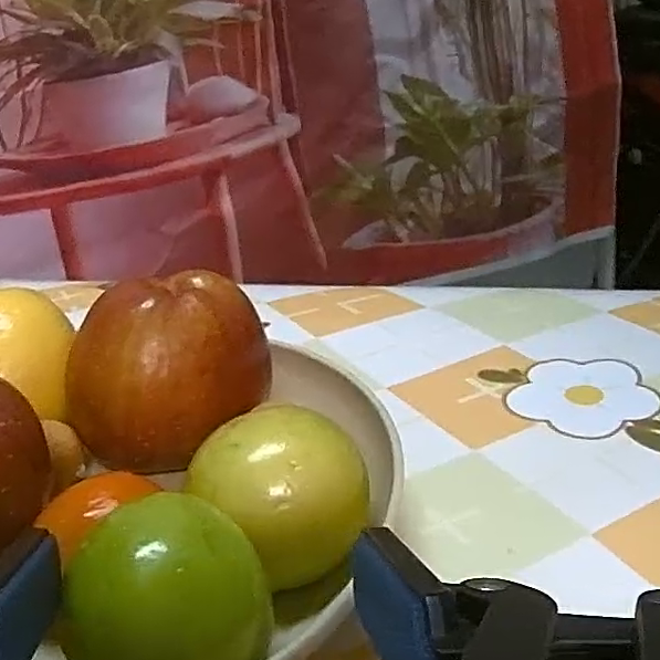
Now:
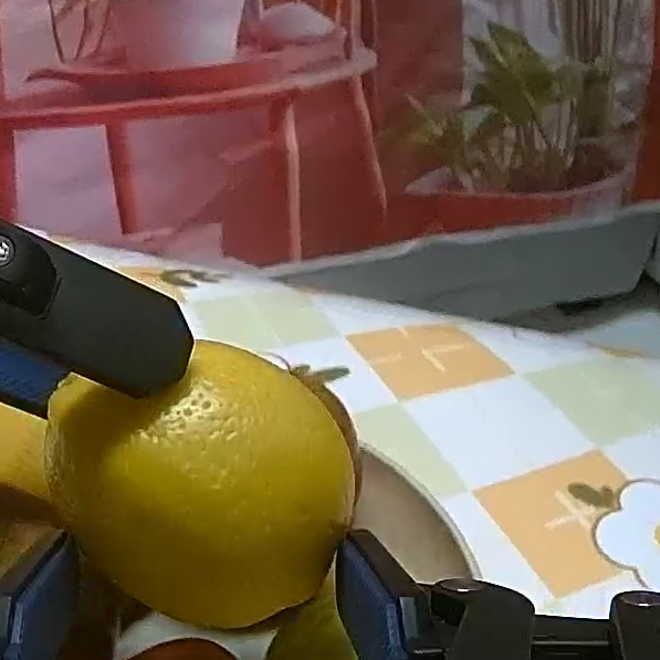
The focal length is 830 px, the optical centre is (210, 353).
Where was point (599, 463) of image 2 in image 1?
[507, 354]
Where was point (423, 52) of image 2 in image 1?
[345, 111]
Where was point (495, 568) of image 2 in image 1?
[415, 436]
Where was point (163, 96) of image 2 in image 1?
[102, 176]
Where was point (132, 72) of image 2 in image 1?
[71, 155]
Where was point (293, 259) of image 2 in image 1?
hidden
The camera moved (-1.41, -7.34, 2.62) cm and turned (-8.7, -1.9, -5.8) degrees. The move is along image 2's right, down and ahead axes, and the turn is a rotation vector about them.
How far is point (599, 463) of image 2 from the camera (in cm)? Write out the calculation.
In image 1: (507, 354)
Lens distortion: too large to triangulate
Estimated depth: about 27.4 cm
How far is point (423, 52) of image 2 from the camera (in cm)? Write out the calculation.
In image 1: (345, 111)
Lens distortion: too large to triangulate
Estimated depth: about 88.2 cm
